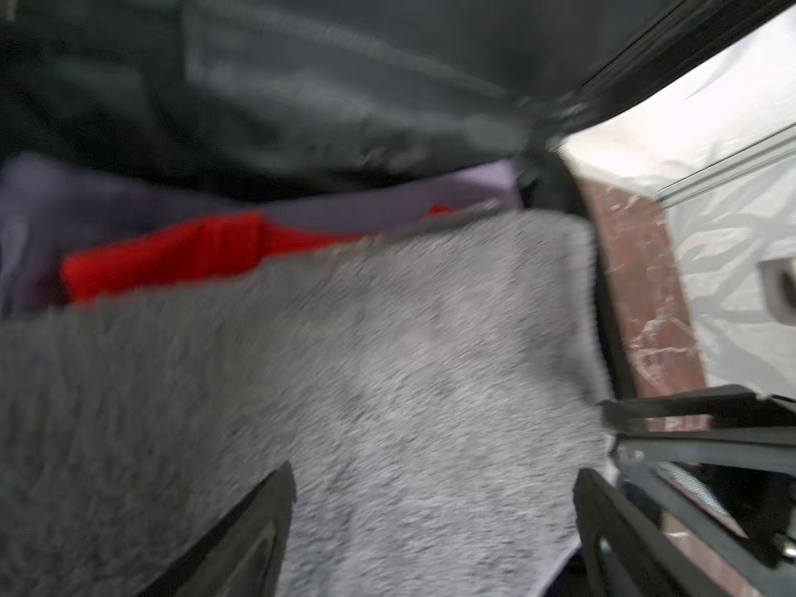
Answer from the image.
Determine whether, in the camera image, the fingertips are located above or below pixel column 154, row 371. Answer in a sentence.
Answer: The fingertips appear below pixel column 154, row 371 in the camera image.
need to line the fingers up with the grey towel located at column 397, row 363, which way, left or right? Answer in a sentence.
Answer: Horizontally, the grey towel located at column 397, row 363 is offset from the gripper to the left.
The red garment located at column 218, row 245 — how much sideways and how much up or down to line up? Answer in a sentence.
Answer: Lining up the fingers on the red garment located at column 218, row 245 means moving them 101 millimetres to the left and 37 millimetres up.
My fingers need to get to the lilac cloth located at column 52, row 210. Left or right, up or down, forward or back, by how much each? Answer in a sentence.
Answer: Getting the fingertips onto the lilac cloth requires moving 142 millimetres to the left, 59 millimetres up and 67 millimetres forward.
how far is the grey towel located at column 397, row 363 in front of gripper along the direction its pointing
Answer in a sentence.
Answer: Projected onto the approach axis, the distance from the fingertips to the grey towel located at column 397, row 363 comes to 78 millimetres.
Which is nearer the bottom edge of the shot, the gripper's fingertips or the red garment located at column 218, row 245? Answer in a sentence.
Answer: The gripper's fingertips are closer to the bottom edge than the red garment located at column 218, row 245.
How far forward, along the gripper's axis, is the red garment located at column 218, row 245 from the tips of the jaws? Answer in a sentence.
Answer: Measured along the approach axis, the fingertips are short of the red garment located at column 218, row 245 by 93 millimetres.
